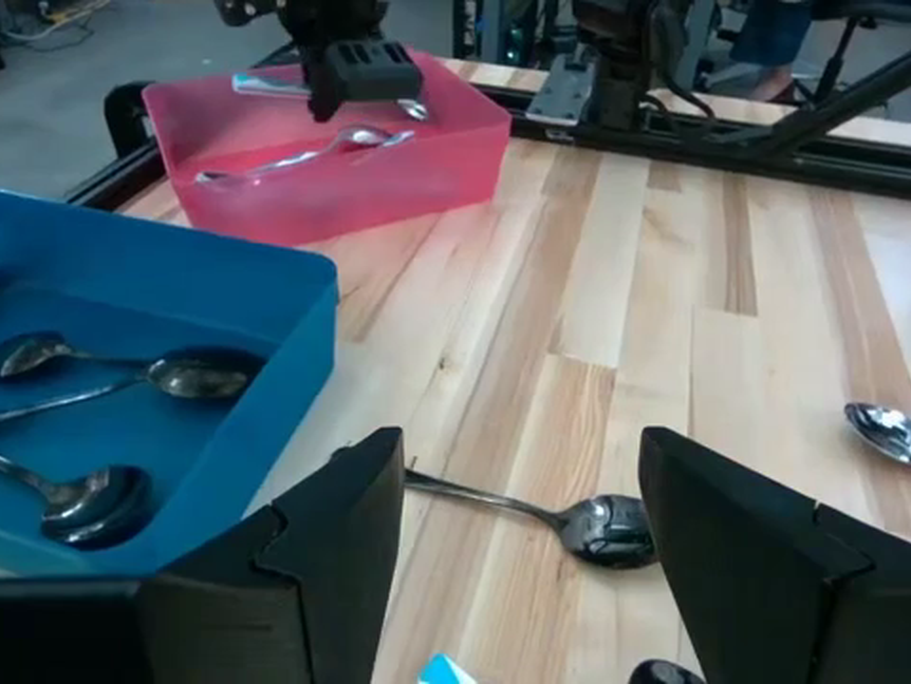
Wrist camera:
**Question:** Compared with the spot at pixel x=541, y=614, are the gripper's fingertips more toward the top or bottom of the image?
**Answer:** top

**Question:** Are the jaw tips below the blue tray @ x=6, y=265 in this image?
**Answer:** yes

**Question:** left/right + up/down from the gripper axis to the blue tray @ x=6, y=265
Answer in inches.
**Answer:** 12.2in to the left / 1.1in down

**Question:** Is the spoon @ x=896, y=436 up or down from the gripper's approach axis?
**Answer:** down

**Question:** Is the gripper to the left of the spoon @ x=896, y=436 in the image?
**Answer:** yes

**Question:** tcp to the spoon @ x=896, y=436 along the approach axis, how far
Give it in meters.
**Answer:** 0.197m

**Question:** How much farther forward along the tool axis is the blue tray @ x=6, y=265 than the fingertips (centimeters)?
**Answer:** 29.3cm

